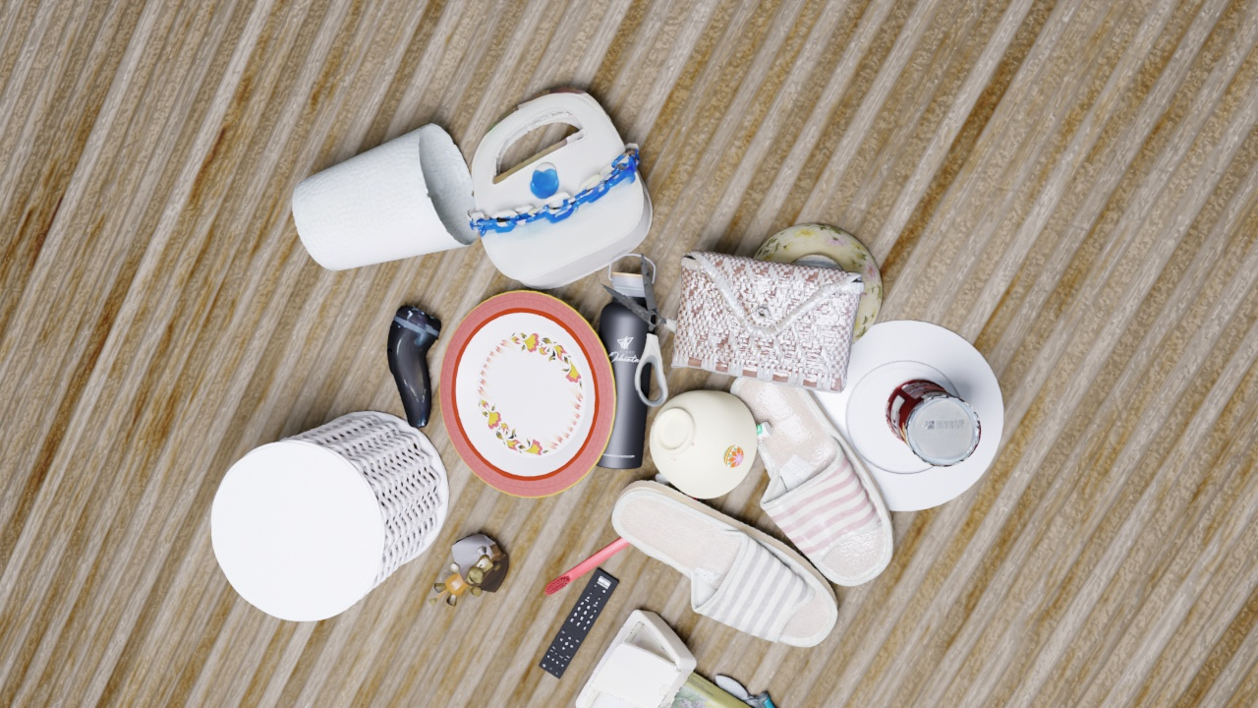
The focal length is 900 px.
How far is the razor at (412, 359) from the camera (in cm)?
103.1
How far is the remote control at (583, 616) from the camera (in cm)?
104.7
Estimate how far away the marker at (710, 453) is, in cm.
98.4
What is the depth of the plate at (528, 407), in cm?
100.3
